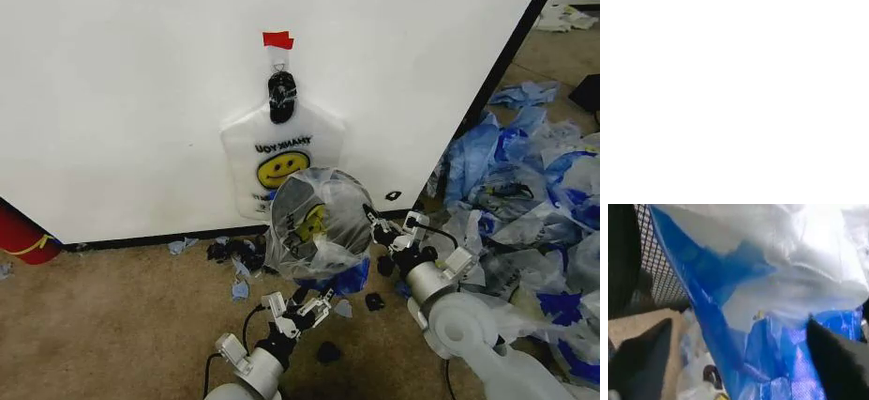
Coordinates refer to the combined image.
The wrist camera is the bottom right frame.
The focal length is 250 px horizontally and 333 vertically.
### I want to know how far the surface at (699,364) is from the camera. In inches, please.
24.9 inches

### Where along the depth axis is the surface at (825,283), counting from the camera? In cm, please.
12.8 centimetres

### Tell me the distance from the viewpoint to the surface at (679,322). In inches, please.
29.1 inches

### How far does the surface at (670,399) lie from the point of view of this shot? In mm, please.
566 millimetres

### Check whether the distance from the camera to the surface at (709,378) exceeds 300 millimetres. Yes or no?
Yes

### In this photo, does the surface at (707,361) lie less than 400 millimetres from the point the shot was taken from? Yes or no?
No

